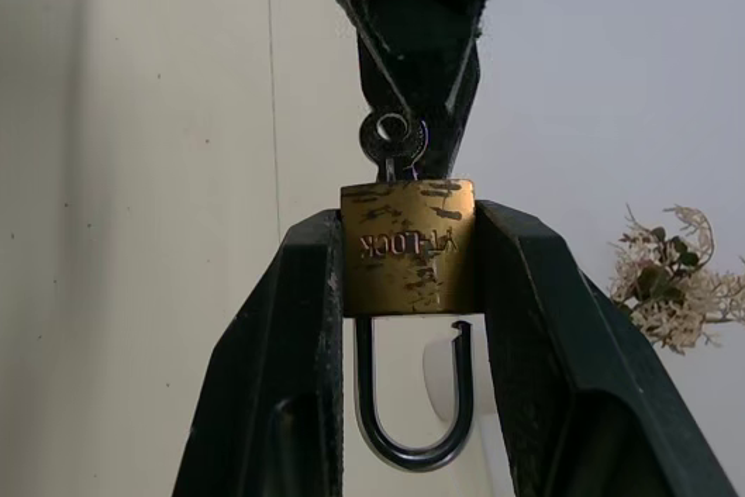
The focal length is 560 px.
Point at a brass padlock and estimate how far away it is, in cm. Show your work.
Pixel: (409, 230)
Edge pixels: (406, 182), (411, 313)
Span in the image = sqrt((411 - 406)**2 + (313 - 182)**2) = 131 px
True span ~ 2.2 cm
Distance = focal length * true span / span in the image = 560 * 2.2 / 131 = 9.4 cm
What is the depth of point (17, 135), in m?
0.186
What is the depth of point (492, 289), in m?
0.087
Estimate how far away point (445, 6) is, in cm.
8.7
